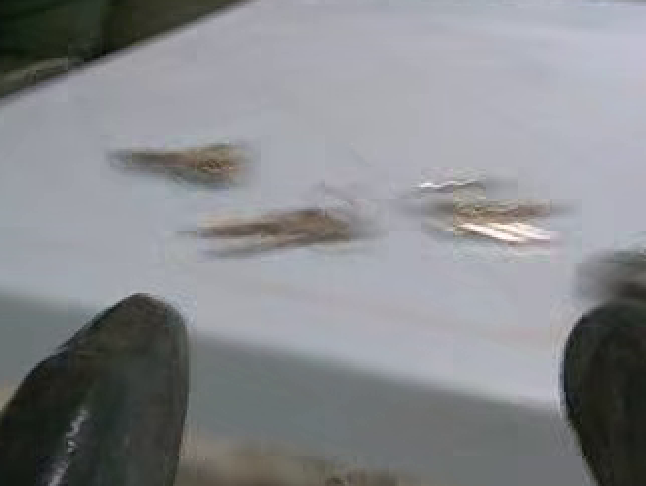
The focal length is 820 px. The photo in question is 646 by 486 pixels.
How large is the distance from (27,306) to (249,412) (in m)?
0.079

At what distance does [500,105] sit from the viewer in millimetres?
479

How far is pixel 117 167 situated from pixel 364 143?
0.393ft

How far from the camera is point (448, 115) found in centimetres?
45.7

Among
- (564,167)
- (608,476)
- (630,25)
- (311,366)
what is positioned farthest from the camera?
(630,25)

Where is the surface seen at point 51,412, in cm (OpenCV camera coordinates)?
(-2.4, 1.5, 6.9)

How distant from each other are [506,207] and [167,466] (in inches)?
10.10

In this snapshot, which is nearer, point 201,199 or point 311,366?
point 311,366

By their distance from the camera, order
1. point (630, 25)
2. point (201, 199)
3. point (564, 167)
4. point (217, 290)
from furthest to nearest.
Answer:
1. point (630, 25)
2. point (564, 167)
3. point (201, 199)
4. point (217, 290)

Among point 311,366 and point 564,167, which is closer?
point 311,366

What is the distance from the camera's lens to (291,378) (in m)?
0.229

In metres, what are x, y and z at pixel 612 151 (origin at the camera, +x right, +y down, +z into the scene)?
(0.145, -0.046, 0.405)

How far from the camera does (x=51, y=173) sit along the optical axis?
0.349 metres

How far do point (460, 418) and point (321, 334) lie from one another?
0.162 ft

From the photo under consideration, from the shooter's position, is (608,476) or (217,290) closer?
(608,476)

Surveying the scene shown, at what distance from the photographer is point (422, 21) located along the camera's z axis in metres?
0.731

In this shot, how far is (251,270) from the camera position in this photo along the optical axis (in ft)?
0.903

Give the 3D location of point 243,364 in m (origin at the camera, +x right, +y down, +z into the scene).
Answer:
(-0.023, 0.035, 0.233)

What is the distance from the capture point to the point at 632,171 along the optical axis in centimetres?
37.7

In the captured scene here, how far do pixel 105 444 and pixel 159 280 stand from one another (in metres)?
0.201

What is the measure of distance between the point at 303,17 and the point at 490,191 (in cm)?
42.9

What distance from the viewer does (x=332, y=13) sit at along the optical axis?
0.750 m

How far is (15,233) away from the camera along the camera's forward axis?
0.294 meters
